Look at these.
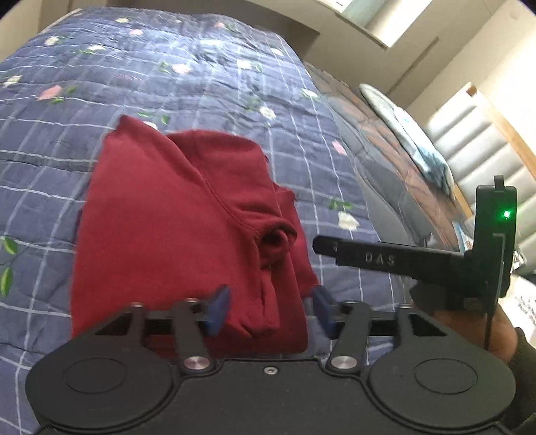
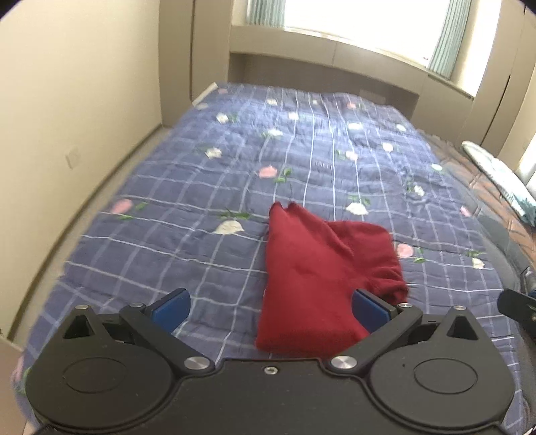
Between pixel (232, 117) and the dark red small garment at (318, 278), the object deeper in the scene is pixel (232, 117).
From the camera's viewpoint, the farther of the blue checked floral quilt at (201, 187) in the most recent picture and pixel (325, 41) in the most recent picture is pixel (325, 41) in the most recent picture.
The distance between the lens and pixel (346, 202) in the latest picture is 574 mm.
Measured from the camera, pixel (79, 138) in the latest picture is 975 mm away.
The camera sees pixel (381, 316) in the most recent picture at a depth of 106 mm.
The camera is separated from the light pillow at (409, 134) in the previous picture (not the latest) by 985 mm.
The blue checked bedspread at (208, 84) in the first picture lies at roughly 446 mm from the camera.
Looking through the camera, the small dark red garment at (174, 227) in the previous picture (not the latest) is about 214 mm away.
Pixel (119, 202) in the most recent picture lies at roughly 485 mm from the camera.
